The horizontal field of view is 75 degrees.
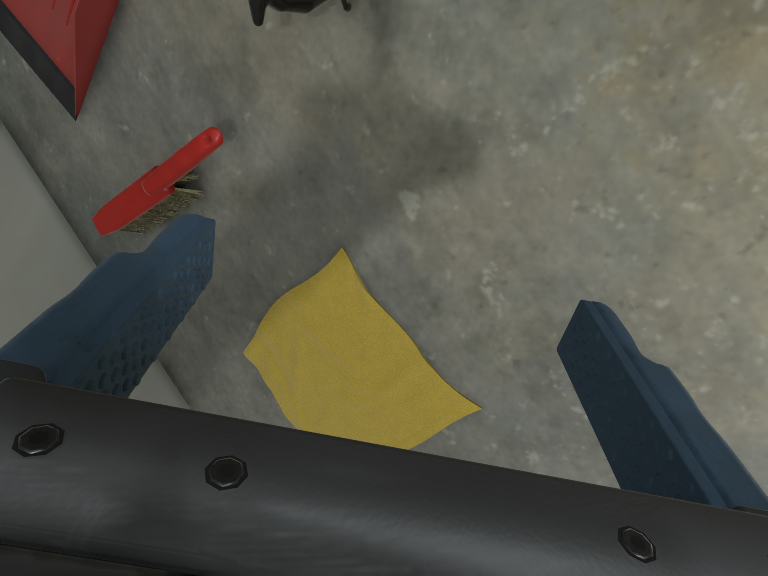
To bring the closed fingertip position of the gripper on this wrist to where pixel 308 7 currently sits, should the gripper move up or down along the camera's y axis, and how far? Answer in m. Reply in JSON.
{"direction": "up", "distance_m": 0.218}

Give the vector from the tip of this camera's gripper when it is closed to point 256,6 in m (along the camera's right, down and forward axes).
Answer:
(-0.095, -0.201, 0.202)

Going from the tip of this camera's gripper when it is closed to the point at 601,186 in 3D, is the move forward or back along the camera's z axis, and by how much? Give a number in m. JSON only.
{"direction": "forward", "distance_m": 0.271}

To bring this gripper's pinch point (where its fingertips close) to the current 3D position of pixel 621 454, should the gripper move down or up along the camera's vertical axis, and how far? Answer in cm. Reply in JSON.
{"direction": "down", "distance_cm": 3.9}

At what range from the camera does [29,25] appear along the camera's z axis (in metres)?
0.68

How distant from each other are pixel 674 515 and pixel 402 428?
0.56 m

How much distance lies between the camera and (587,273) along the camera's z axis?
452 millimetres

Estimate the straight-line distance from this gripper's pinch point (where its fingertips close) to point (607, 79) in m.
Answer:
0.34

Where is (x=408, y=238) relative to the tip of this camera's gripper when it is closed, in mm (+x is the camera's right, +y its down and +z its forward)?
(22, -52, 371)

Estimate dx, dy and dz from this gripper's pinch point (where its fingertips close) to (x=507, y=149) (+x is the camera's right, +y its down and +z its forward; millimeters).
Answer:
(108, -125, 296)

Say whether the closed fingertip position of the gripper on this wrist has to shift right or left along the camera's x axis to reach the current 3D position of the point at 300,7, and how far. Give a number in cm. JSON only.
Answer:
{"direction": "left", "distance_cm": 6.8}

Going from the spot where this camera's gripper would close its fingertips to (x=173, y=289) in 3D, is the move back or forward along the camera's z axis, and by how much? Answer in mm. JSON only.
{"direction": "back", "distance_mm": 34}

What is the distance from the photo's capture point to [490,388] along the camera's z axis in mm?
536

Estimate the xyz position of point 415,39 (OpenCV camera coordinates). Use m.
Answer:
(0.029, -0.228, 0.455)

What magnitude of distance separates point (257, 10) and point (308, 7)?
4.7 cm

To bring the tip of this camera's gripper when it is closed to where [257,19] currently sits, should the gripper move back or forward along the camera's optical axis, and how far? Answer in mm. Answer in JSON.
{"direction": "forward", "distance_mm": 211}

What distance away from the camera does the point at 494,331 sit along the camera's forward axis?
0.51 m

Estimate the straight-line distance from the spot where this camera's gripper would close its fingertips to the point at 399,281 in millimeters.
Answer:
393

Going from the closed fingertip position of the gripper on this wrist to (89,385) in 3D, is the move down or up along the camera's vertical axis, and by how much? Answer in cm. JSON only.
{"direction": "down", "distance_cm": 1.7}
